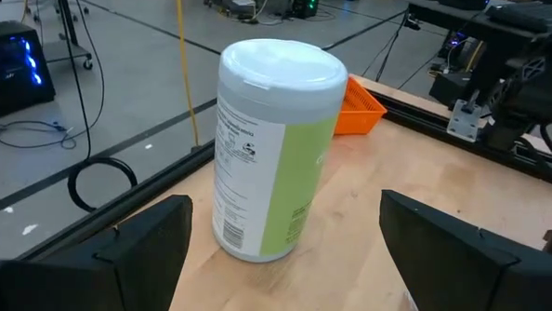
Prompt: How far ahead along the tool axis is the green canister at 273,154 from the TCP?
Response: Along the gripper's pointing direction, the green canister at 273,154 lies ahead of the fingertips by 12.7 cm.

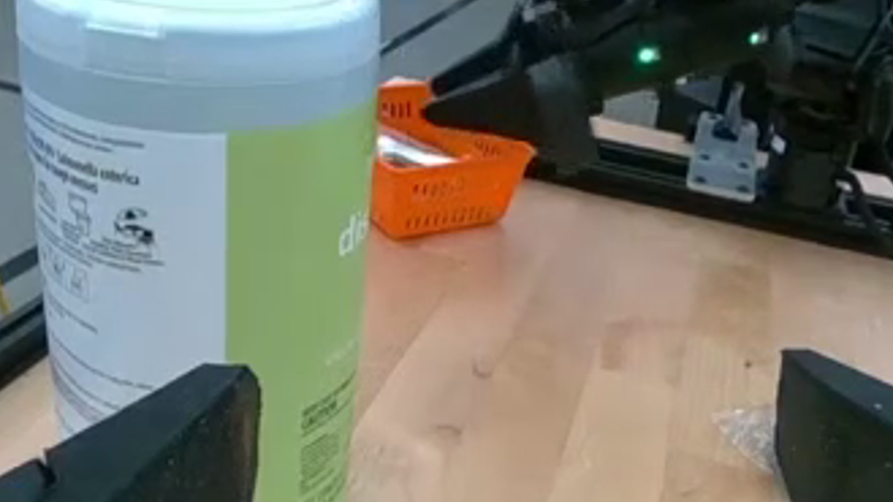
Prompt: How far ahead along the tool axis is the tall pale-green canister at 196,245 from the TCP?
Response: Along the gripper's pointing direction, the tall pale-green canister at 196,245 lies ahead of the fingertips by 13.3 cm.

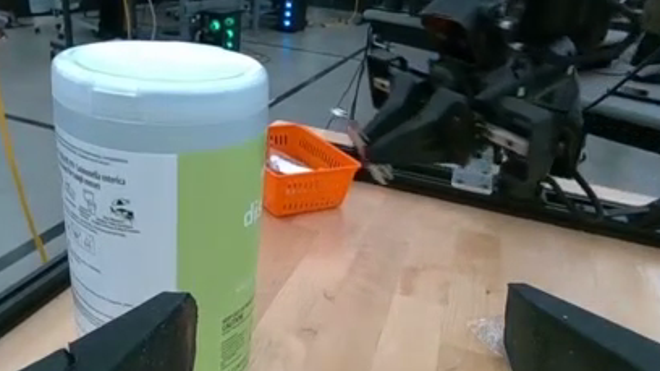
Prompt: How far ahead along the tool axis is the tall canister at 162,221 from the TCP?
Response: Along the gripper's pointing direction, the tall canister at 162,221 lies ahead of the fingertips by 13.4 cm.

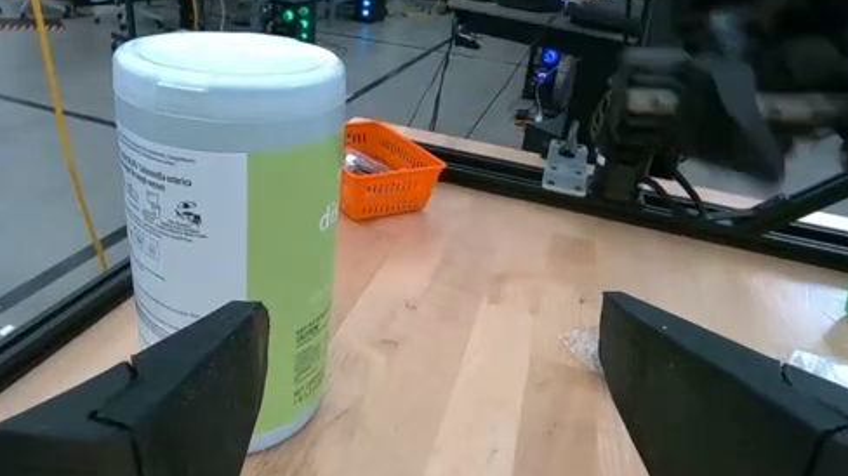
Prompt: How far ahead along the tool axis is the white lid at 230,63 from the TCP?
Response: Along the gripper's pointing direction, the white lid at 230,63 lies ahead of the fingertips by 15.3 cm.

